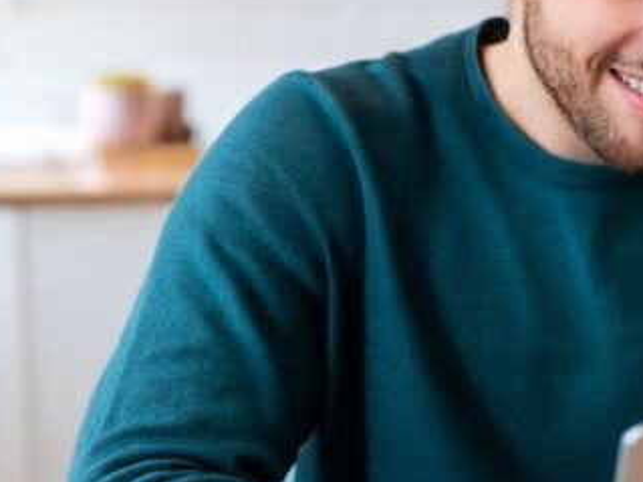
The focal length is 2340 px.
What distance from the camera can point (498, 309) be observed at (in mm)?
1741

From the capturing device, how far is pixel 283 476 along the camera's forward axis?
1669mm

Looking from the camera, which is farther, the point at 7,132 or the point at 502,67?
the point at 7,132

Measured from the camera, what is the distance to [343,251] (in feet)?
5.72

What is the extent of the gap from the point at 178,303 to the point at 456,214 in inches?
9.4

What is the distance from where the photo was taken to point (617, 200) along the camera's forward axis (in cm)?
175

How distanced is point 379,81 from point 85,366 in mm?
2374

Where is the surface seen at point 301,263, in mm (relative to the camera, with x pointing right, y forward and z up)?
(-15, 1714, -16)

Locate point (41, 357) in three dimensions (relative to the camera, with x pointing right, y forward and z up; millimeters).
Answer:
(-489, 4115, -204)

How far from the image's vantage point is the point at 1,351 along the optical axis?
162 inches

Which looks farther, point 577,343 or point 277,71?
point 277,71

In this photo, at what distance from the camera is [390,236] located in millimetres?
1747

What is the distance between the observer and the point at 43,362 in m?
4.12

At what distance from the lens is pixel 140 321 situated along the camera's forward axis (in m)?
1.65

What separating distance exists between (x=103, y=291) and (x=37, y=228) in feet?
0.52

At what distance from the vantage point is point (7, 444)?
13.6 ft

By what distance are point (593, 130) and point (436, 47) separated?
0.66 feet

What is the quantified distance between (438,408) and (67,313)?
2.43 m

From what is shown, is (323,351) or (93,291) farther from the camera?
(93,291)

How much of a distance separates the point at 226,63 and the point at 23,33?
41cm

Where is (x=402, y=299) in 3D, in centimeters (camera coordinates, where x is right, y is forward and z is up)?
(6, 173, -4)
